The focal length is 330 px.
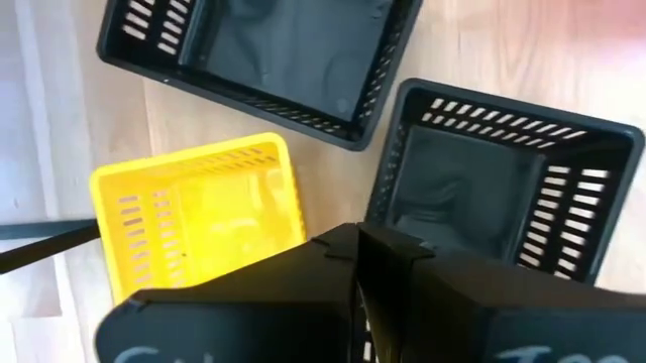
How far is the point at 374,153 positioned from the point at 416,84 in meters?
0.066

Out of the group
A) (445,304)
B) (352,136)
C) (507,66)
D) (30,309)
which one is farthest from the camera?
(30,309)

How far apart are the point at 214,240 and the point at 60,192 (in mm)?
127

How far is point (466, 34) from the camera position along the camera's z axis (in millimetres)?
198

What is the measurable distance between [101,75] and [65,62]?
0.099ft

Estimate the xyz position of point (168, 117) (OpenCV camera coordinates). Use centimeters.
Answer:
(-11.0, -4.7, 22.7)

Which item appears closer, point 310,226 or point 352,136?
point 352,136

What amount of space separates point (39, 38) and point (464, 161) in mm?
310

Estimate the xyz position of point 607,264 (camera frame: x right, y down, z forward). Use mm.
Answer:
(174, 49, 200)

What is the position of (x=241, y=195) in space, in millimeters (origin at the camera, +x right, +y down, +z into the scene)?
(-58, 7, 226)

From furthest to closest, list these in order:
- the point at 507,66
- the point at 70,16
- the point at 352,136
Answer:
the point at 70,16
the point at 507,66
the point at 352,136

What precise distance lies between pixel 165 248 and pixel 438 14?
23.1 centimetres

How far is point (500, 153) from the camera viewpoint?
20.1 centimetres

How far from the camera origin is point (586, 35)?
0.623 ft

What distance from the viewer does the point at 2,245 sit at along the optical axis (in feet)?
0.832

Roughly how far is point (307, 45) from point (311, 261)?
0.597ft

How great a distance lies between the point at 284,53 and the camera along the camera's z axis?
0.213m

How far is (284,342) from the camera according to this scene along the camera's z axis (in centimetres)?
3.7

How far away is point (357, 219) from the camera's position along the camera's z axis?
0.710ft

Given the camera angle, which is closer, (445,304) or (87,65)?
(445,304)

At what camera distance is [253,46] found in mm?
215

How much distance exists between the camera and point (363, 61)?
0.678 ft

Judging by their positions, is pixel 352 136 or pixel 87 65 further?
pixel 87 65
